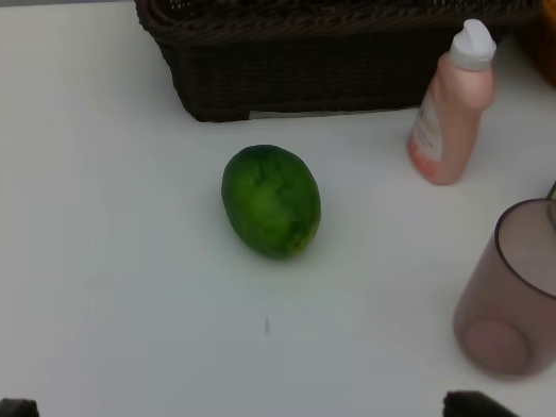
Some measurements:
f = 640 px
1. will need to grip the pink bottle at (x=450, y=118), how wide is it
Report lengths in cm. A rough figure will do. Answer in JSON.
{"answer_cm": 4}
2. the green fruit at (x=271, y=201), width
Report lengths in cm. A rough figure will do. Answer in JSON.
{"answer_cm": 6}
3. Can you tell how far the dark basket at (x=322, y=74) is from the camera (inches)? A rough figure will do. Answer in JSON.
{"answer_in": 20}
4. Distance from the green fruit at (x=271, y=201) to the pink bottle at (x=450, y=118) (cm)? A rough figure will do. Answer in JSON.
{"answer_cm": 14}
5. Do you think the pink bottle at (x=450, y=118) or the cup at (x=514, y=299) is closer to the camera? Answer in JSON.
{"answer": "cup"}
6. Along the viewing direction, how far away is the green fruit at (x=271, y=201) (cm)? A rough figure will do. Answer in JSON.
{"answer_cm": 42}
